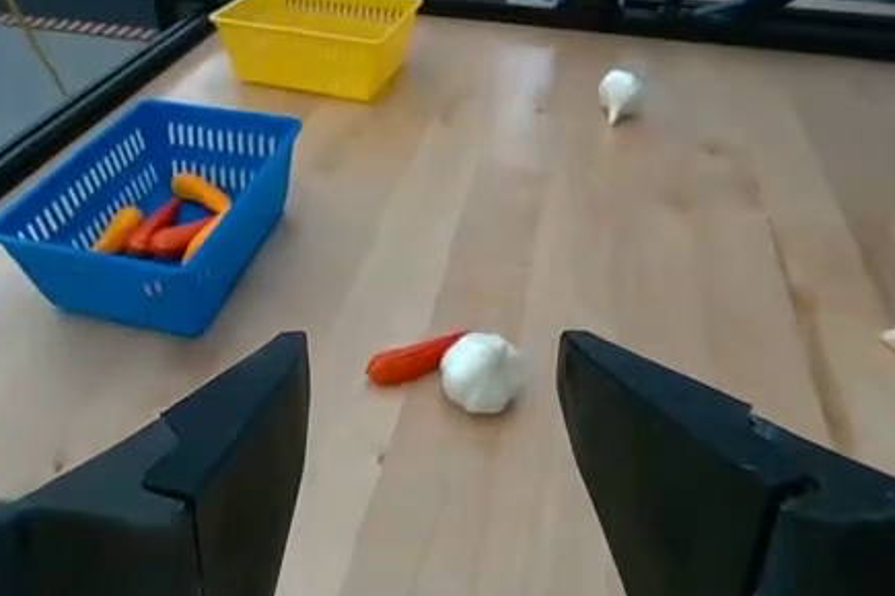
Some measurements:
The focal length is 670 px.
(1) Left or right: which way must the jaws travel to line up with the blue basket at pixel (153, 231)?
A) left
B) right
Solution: A
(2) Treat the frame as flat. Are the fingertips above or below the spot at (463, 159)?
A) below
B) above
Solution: A
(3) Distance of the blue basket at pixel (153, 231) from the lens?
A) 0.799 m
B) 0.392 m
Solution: B
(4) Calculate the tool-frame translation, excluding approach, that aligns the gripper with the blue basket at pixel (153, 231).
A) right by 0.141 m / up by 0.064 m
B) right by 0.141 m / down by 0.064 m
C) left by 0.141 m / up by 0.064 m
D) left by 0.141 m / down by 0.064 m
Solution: D
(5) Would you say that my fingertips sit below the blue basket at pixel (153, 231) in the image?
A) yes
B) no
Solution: A
